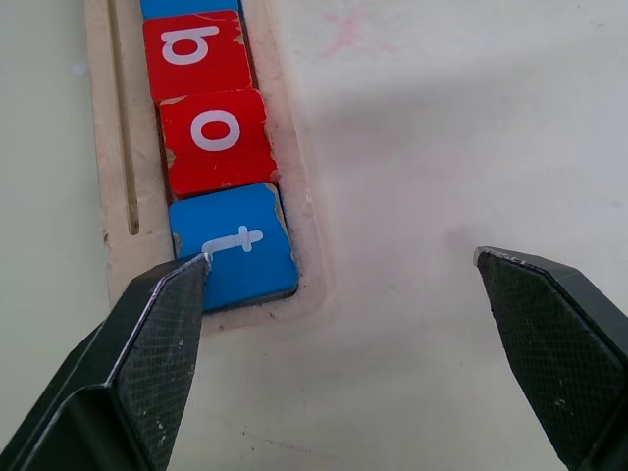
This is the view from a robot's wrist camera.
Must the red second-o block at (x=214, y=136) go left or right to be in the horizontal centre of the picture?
right
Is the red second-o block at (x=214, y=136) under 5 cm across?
yes
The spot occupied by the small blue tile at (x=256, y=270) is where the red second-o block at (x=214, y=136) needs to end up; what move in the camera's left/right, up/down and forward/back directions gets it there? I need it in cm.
1.3 cm to the right, then 3.8 cm down, then 0.9 cm back
